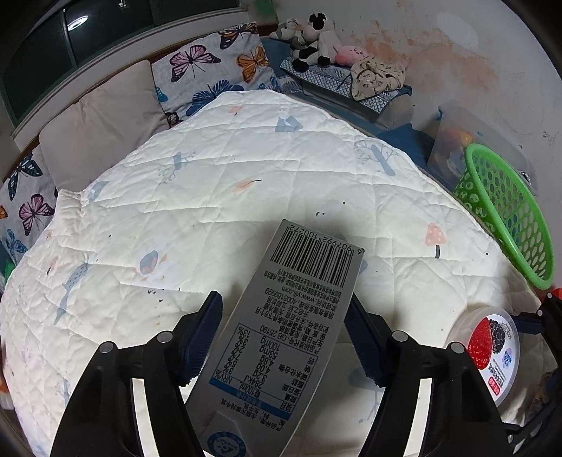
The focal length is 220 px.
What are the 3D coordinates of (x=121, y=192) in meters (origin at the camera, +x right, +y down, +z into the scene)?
(-0.201, -0.059, 0.215)

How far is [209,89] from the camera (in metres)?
0.698

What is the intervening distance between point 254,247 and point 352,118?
92.2 centimetres

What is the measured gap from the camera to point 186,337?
74mm

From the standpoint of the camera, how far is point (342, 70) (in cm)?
75.0

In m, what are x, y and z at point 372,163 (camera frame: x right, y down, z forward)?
(0.099, -0.082, 0.208)

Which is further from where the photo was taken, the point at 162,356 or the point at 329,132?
the point at 329,132

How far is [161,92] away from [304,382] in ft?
3.180

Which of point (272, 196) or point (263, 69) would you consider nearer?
point (272, 196)

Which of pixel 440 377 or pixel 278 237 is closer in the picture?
pixel 440 377

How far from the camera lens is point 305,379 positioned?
6.2cm

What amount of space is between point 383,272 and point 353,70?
98.0 cm

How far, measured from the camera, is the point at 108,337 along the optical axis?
0.126 meters

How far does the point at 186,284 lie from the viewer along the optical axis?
0.150 m

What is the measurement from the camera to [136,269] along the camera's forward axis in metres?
0.159

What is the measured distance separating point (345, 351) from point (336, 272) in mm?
71

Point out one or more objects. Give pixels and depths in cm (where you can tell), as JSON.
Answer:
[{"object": "basket", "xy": [509, 218]}, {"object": "clear box", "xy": [456, 141]}, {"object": "white quilt", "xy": [210, 193], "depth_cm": 19.7}, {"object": "tub", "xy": [491, 348]}, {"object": "grey milk carton", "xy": [298, 302], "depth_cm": 7.8}]

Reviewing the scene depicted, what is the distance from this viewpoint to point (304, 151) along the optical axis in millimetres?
223
